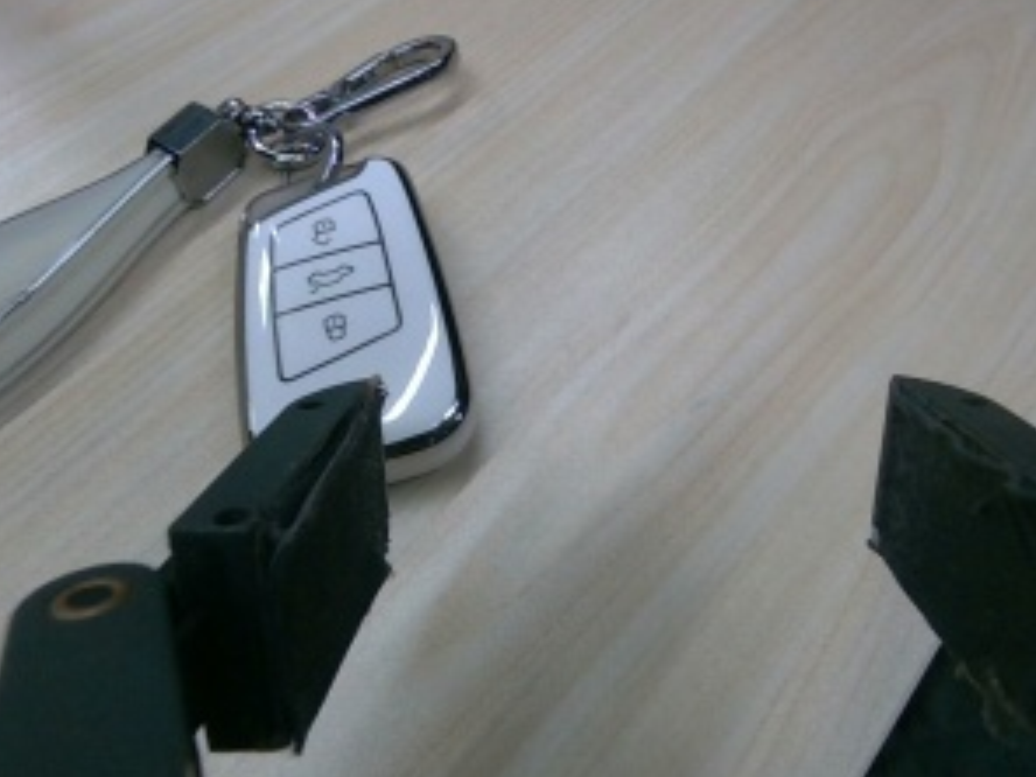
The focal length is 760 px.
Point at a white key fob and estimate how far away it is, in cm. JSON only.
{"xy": [344, 306], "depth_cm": 14.0}
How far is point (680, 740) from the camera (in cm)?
12.2
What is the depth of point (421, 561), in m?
0.133
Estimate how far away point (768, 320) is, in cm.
16.1
